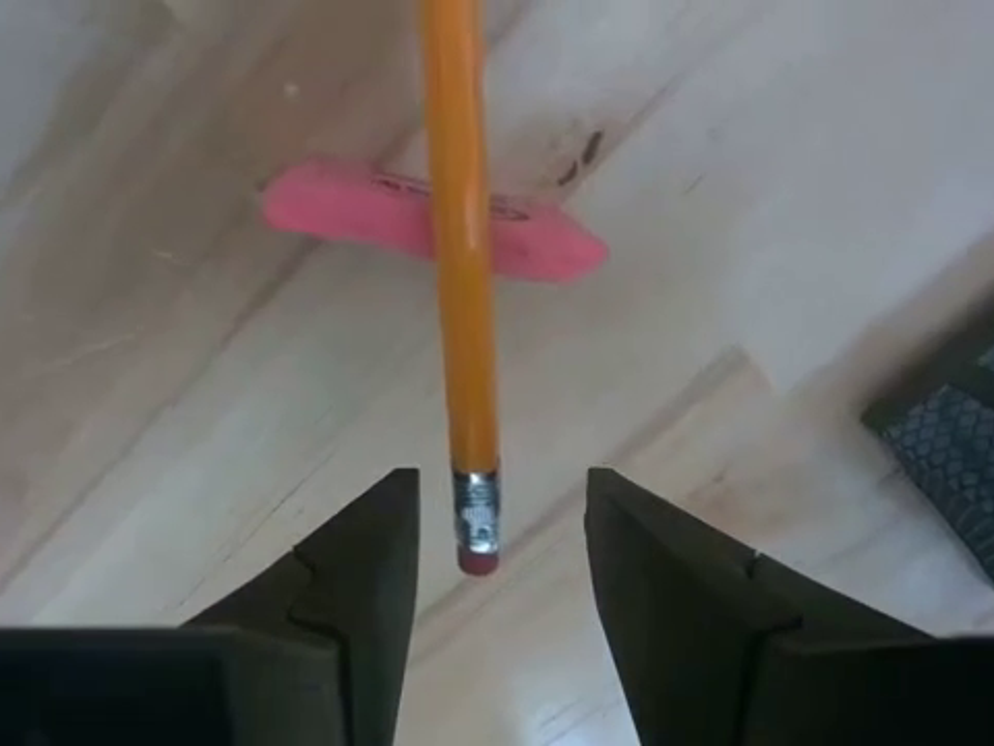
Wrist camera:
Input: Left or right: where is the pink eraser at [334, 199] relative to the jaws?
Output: Left!
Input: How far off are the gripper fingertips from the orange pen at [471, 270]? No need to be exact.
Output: Around 4 cm, I'd say.
